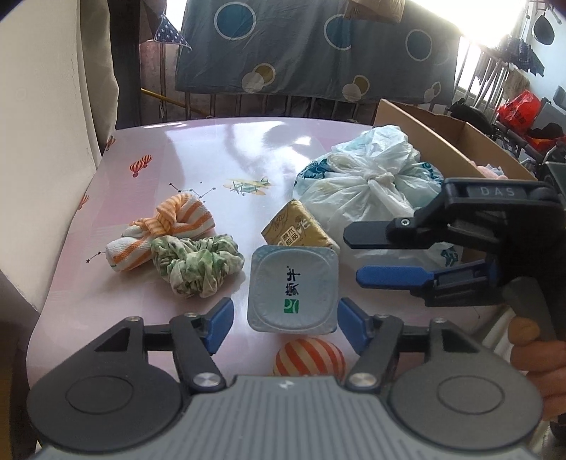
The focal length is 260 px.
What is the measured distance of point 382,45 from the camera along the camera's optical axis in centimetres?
117.9

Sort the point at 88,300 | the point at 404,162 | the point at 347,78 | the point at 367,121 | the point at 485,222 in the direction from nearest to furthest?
the point at 485,222, the point at 88,300, the point at 404,162, the point at 347,78, the point at 367,121

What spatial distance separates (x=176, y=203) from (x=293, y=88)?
4.490ft

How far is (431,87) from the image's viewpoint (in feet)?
4.586

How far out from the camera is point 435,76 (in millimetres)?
1338

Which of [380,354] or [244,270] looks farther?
[244,270]

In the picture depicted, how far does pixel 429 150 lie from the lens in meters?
0.341

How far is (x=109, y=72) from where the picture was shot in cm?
32.9

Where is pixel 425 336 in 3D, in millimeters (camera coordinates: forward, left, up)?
(82, -50, -35)

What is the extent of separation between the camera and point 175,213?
0.888 feet

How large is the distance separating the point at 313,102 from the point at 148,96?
99.5 cm

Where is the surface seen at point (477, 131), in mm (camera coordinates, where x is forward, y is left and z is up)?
(480, -465, 264)

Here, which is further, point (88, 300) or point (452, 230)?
point (88, 300)

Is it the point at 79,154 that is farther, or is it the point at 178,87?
the point at 178,87

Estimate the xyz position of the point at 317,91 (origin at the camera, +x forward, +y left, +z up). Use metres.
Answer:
(1.383, -0.180, 0.875)

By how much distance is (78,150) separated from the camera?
11.93 inches

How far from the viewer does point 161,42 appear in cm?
57.2

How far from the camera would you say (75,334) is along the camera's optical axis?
18.4 cm

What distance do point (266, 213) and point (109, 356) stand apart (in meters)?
0.295

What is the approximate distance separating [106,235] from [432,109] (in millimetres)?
2061

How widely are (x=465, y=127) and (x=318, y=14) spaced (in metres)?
1.090

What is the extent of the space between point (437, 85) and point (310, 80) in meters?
0.934

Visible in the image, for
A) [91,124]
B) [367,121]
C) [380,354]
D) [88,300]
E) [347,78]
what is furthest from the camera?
[367,121]
